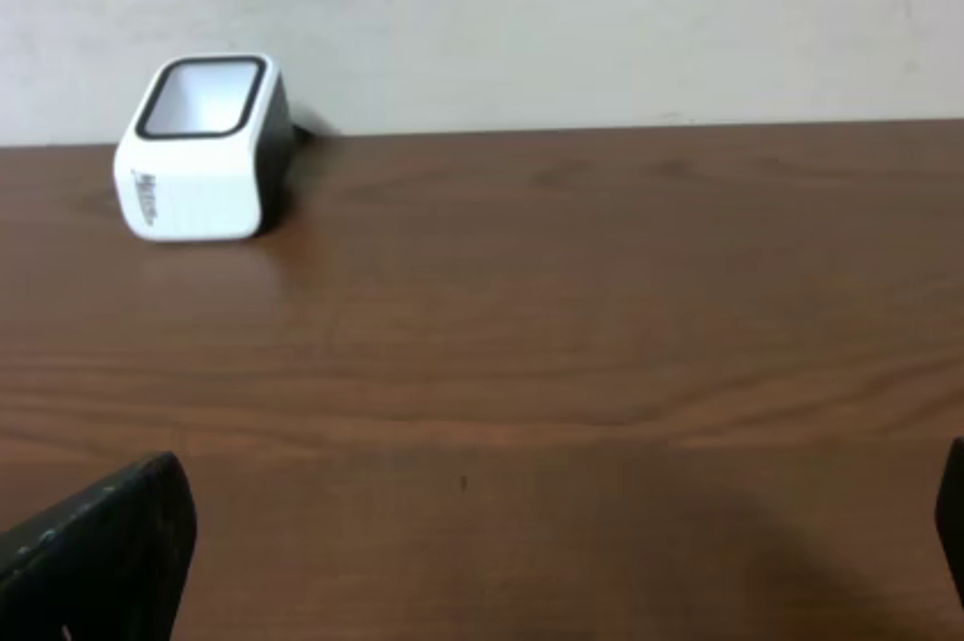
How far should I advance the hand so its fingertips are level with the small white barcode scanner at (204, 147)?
around 0.354 meters
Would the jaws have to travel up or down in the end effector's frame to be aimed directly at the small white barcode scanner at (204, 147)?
down
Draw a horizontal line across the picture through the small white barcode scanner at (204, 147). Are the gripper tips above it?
no
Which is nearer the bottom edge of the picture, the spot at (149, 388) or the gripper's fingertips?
the gripper's fingertips
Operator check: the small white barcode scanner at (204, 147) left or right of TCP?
left
